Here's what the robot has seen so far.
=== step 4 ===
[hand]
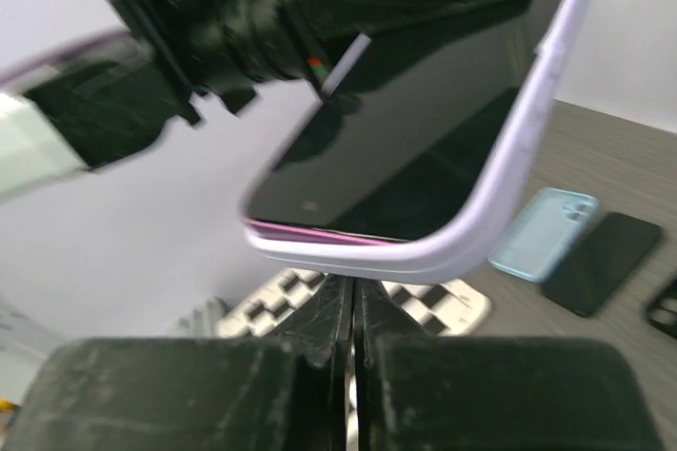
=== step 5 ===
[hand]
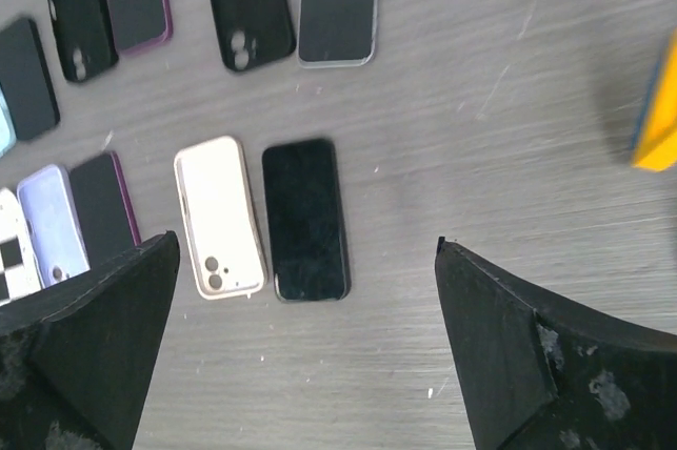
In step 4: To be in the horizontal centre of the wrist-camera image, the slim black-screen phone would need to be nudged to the left.
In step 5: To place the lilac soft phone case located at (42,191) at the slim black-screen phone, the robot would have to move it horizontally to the right in the image.
